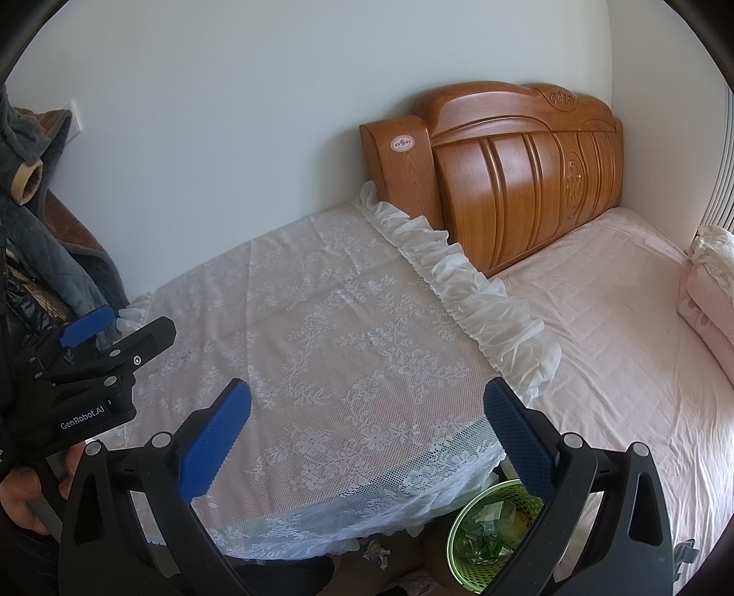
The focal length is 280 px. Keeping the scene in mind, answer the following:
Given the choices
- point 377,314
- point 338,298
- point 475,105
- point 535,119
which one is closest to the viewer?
point 377,314

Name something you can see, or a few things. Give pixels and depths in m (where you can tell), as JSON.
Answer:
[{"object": "crumpled white paper scrap", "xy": [375, 551]}, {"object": "white lace cloth", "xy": [330, 330]}, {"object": "wooden headboard", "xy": [517, 169], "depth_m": 0.662}, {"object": "green mesh trash basket", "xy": [486, 527]}]

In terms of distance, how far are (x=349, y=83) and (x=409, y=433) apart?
691 mm

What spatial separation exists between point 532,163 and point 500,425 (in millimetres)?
870

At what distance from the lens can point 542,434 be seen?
7.1 centimetres

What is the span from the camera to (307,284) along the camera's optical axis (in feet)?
1.598

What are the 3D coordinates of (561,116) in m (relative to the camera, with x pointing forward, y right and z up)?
(0.648, 0.682, 0.649)

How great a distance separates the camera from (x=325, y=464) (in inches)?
10.91

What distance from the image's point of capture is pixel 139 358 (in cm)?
11.3

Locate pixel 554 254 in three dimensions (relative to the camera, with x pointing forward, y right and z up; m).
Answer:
(0.872, 0.701, 0.177)

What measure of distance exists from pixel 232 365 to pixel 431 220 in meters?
0.553

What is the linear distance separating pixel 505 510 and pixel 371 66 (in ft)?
3.714

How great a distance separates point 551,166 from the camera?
70.3 cm

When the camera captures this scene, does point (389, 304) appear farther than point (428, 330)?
Yes

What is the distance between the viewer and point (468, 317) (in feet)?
1.233

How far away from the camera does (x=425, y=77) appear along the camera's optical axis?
54.7cm

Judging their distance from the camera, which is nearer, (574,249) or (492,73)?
(492,73)

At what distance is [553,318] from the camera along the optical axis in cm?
70.1
